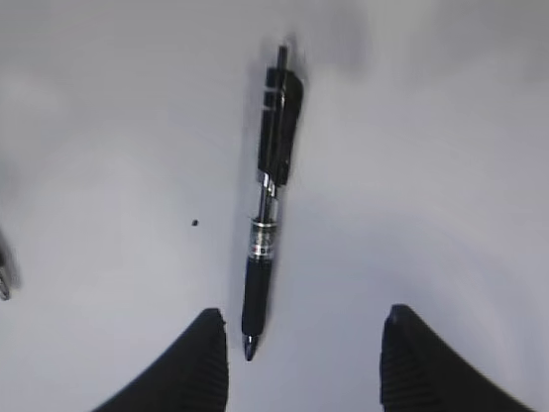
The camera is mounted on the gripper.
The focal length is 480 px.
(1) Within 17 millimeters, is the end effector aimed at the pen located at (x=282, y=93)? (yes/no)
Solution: no
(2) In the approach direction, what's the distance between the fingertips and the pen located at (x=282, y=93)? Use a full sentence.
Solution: Along where the gripper points, the separation between its tips and the pen located at (x=282, y=93) is 104 millimeters.
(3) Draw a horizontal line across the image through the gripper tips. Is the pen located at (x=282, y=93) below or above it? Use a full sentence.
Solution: The pen located at (x=282, y=93) appears above the gripper tips in the image.
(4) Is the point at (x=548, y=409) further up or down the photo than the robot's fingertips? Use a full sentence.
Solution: In the photo, the point at (x=548, y=409) appears further down.
